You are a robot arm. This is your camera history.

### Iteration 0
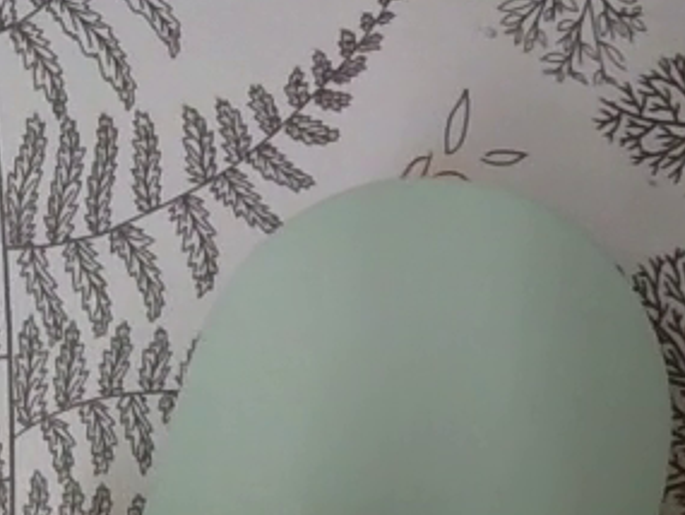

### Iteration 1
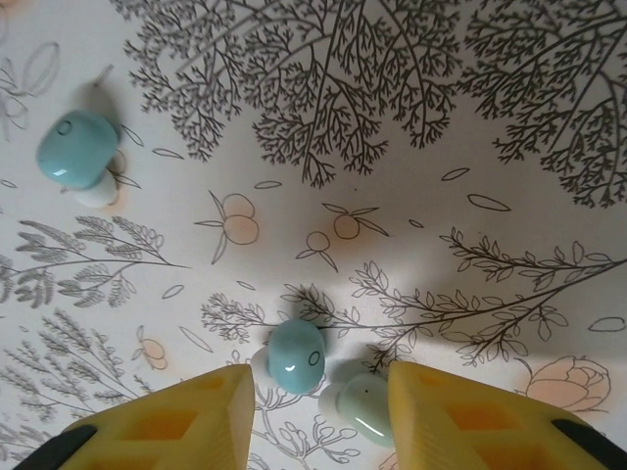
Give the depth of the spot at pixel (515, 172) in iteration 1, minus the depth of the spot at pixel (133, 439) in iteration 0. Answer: -2.5 centimeters.
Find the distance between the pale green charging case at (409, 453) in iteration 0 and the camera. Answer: 8.0 centimeters.
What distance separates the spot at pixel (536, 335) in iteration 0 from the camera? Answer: 8.1 centimeters.
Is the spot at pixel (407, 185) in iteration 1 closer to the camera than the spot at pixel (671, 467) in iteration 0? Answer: Yes.
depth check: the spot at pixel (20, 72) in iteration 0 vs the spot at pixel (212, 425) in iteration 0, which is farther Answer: The spot at pixel (20, 72) in iteration 0.
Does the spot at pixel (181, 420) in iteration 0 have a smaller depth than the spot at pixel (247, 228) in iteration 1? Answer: Yes.
